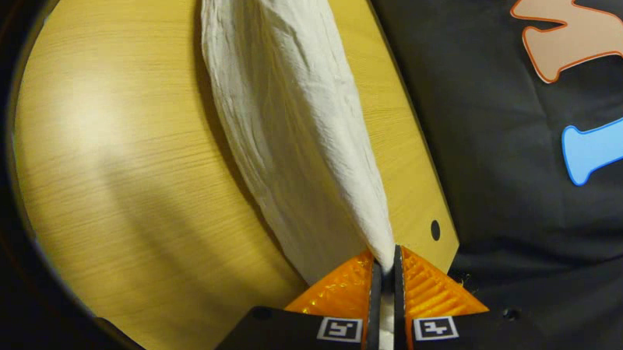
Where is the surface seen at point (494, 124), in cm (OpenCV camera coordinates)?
(41.3, -12.6, 44.6)

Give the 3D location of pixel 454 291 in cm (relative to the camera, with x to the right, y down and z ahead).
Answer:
(5.6, 6.0, 8.4)

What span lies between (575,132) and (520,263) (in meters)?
0.47

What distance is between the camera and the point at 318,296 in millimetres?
94

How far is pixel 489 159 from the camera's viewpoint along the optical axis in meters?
0.48

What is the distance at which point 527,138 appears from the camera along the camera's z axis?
0.39 metres

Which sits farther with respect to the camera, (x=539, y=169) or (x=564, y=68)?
(x=539, y=169)

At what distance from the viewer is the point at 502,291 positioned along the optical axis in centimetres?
53.0

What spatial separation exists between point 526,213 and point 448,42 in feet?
1.78

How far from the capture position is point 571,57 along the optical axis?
23.9cm

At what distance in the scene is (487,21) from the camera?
0.35 metres

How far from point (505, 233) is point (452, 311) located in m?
0.65

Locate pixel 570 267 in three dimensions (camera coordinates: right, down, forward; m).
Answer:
(0.722, 0.378, 0.393)

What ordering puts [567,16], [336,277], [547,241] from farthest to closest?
[547,241] → [567,16] → [336,277]

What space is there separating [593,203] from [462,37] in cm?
59.7

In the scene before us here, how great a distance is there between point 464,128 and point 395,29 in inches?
14.49

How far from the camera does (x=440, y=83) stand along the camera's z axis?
1.676 feet

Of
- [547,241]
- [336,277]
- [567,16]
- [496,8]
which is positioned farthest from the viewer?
[547,241]

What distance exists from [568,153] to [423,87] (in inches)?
16.56

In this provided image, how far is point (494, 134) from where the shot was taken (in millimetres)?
452

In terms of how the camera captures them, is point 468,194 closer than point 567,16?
No

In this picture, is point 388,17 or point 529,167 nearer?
point 529,167

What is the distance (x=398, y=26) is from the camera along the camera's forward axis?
0.53 metres
